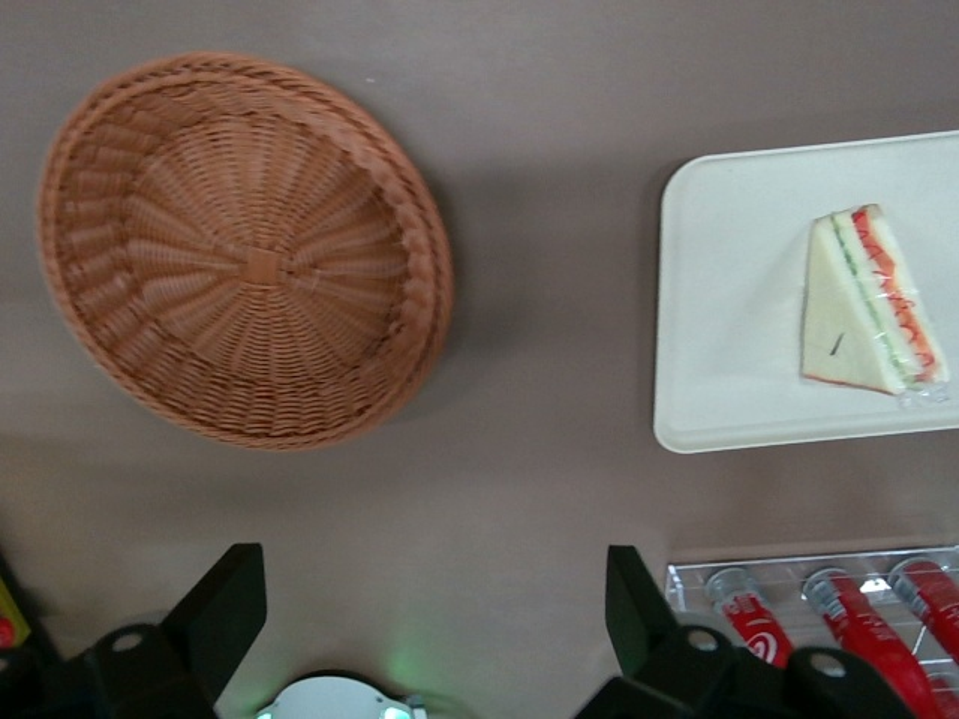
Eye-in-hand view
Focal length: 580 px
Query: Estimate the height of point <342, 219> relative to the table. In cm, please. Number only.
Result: 1.6
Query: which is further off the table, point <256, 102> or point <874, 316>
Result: point <874, 316>
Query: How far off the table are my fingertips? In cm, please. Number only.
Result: 33.6
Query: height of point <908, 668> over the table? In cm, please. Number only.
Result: 12.3
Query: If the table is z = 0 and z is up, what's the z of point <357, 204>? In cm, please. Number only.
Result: 1.6
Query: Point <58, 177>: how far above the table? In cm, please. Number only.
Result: 5.5
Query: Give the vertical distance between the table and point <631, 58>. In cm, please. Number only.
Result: 0.0
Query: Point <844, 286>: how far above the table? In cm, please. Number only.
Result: 3.3
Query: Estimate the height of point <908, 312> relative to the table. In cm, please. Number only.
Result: 7.1
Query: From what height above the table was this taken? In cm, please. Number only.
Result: 45.9
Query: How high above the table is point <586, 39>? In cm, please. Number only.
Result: 0.0
